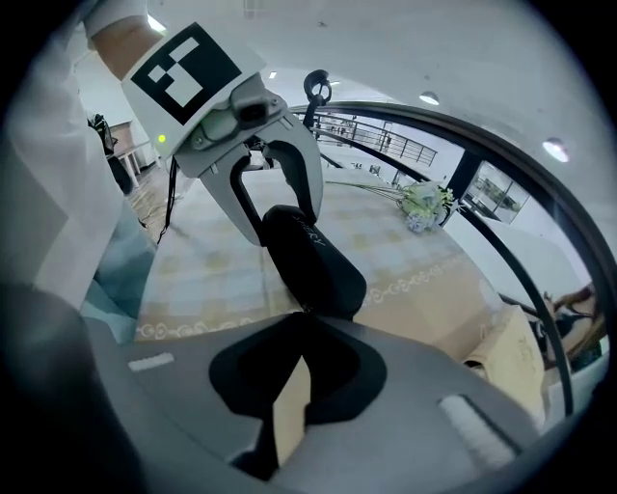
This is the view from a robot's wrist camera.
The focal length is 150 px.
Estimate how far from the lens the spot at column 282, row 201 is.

29cm

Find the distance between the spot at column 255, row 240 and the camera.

14cm

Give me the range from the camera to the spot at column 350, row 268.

13cm

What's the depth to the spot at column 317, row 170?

13cm

